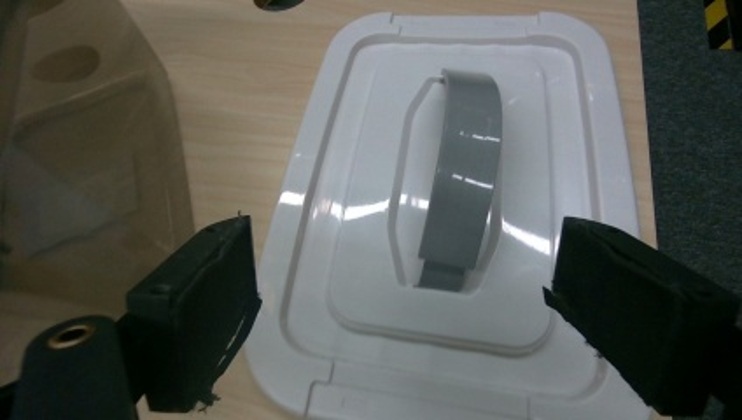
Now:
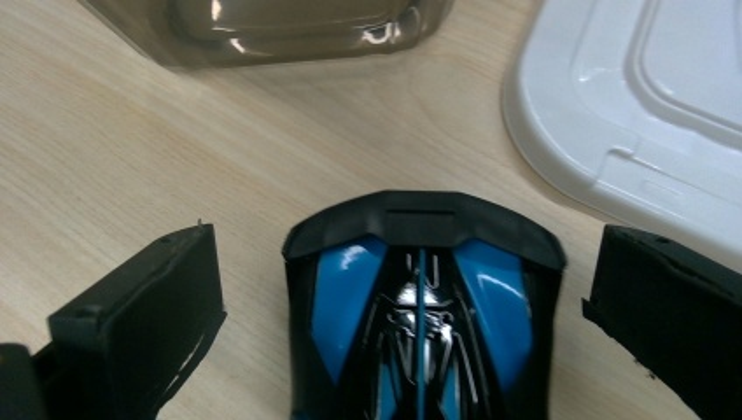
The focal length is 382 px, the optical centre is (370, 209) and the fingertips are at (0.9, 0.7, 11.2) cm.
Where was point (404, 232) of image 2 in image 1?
out of view
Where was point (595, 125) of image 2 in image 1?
[301, 362]
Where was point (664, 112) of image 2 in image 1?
[357, 329]
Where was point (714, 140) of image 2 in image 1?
[397, 339]
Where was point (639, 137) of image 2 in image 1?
[334, 362]
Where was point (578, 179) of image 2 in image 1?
[293, 415]
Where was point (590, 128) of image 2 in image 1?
[297, 366]
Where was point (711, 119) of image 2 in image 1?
[387, 327]
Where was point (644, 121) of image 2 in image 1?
[345, 340]
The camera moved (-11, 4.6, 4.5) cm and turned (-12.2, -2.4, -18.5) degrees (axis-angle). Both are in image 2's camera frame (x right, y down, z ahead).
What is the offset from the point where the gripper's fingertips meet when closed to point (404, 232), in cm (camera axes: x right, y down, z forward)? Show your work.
In image 1: out of view, so can't triangulate
Depth ~ 9.2 cm
Right of the camera = (x - centre x) * depth / focal length = (404 - 370) * 9.2 / 382 = 0.8 cm
Down from the camera = (y - centre y) * depth / focal length = (232 - 209) * 9.2 / 382 = 0.6 cm
Offset = (right, down, depth) - fingertips = (0.8, 0.6, 9.2) - (0.9, 0.7, 11.2) = (-0.1, -0.1, -2.0) cm
Between the fingers? yes
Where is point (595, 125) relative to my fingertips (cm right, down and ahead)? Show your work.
In image 1: (301, 362)
Lens distortion: small
With the camera's turn undone = (301, 362) rotated by (12.2, 2.4, 18.5) degrees = (291, 249)
Disparity in x = 291 - 595 = -304 px
Pixels from centre = 291 - 370 = -79 px
Depth = (focal length * move right - pixels from centre * move ahead) / disparity = (382 * (-11) - (-79) * 4.5) / (-304) = (-4202 - (-355.5)) / (-304) = -3846.5 / (-304) = 12.7 cm
Right of the camera = (x - centre x) * depth / focal length = (595 - 370) * 12.7 / 382 = 7.5 cm
Down from the camera = (y - centre y) * depth / focal length = (125 - 209) * 12.7 / 382 = -2.8 cm
Offset = (right, down, depth) - fingertips = (7.5, -2.8, 12.7) - (0.9, 0.7, 11.2) = (6.6, -3.5, 1.5) cm
Between the fingers? no
